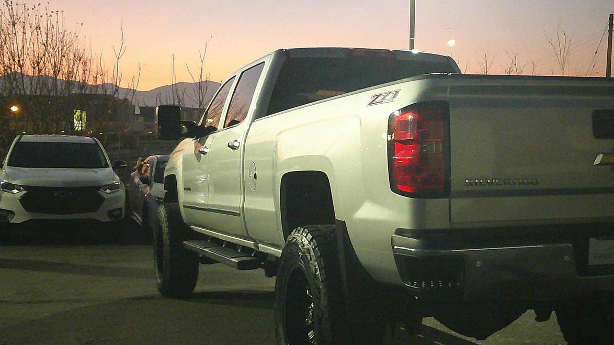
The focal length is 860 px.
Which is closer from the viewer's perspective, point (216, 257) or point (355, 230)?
point (355, 230)

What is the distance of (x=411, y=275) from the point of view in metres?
3.74

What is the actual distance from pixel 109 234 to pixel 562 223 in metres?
11.7

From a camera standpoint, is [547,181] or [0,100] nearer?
[547,181]

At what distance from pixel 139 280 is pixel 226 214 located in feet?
11.0

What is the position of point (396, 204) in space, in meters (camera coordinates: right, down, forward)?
(0.41, 0.15, 3.86)

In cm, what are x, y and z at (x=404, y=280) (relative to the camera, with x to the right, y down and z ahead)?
(43, 48, 380)

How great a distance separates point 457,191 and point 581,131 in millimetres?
711

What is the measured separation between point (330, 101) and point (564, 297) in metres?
1.66

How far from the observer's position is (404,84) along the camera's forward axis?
12.9 ft

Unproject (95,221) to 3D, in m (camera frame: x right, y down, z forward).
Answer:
(-3.46, 0.80, 14.23)

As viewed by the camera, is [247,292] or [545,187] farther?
[247,292]

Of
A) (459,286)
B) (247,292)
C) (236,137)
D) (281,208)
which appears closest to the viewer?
(459,286)

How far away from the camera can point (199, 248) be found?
7245 mm

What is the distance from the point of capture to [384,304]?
4.29 metres

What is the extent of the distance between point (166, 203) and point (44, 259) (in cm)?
416

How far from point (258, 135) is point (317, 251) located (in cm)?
164

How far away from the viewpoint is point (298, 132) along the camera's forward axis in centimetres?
506

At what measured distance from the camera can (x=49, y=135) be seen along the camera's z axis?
637 inches

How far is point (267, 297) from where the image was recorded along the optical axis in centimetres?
841

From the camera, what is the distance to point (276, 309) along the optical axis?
502cm

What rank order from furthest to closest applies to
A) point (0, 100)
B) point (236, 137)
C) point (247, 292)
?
point (0, 100), point (247, 292), point (236, 137)

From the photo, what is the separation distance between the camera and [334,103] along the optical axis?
4652mm
